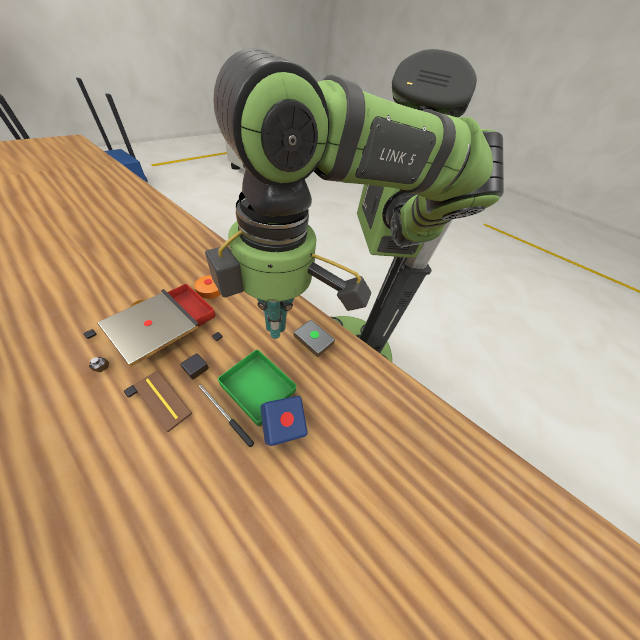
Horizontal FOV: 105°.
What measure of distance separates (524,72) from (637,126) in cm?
166.1

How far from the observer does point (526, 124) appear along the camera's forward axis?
3852 mm

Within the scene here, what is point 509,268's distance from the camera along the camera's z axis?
2689 mm

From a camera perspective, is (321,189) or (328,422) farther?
(321,189)

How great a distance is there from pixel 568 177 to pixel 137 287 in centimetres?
588.9

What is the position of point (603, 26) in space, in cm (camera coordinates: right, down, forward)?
(353.1, -365.6, 302.4)

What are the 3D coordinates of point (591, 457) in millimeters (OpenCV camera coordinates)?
(1609, 815, 1439)

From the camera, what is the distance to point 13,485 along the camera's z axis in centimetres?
46.3

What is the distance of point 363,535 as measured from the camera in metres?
0.481

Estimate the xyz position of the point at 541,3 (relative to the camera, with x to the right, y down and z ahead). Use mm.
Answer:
(2936, -4195, 3217)

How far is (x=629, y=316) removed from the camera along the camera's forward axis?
2398mm

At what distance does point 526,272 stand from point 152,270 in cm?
342.1

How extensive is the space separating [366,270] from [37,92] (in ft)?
13.929

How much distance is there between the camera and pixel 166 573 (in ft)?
1.366

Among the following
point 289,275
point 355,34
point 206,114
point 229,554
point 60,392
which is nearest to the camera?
point 289,275

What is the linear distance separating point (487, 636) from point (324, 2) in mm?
7614

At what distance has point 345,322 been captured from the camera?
5.102 feet

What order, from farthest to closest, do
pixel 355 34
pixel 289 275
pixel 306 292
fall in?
pixel 355 34, pixel 306 292, pixel 289 275

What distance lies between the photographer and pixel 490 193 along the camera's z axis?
0.292 metres

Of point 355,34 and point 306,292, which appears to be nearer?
point 306,292

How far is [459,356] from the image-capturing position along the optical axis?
1.801 m

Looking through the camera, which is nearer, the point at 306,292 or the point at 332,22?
the point at 306,292

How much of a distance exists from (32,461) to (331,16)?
24.811 feet
